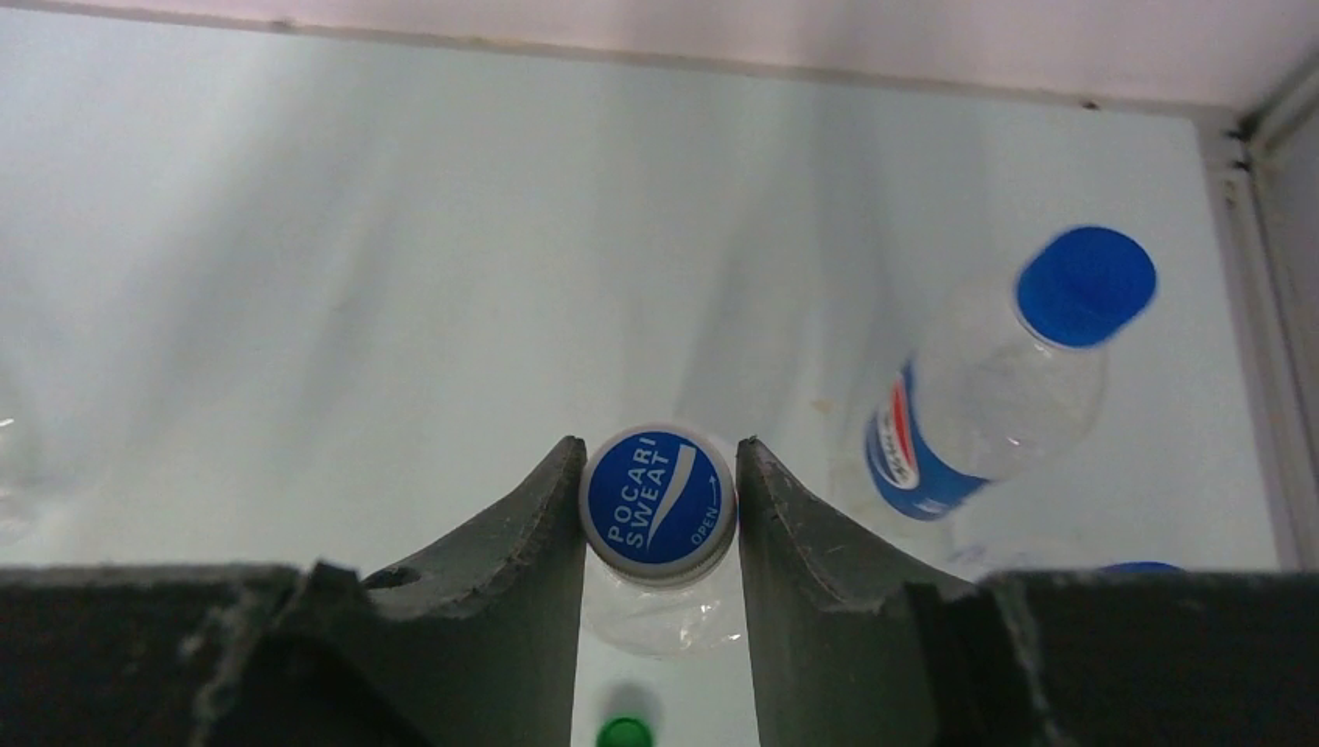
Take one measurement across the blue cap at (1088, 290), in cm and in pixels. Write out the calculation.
Physical span ≈ 2.8 cm
Opposite edges: (1048, 247), (1121, 325)
Span in pixels = √((1121 - 1048)² + (325 - 247)²) = 107 px
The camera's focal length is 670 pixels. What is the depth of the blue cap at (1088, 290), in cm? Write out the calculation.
Depth = focal length × physical span / span in pixels = 670 × 2.8 / 107 = 17.5 cm
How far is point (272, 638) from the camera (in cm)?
3.8
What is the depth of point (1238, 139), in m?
0.512
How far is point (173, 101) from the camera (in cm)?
54.2
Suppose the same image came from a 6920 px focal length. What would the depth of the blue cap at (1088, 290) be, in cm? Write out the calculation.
Depth = focal length × physical span / span in pixels = 6920 × 2.8 / 107 = 181.1 cm
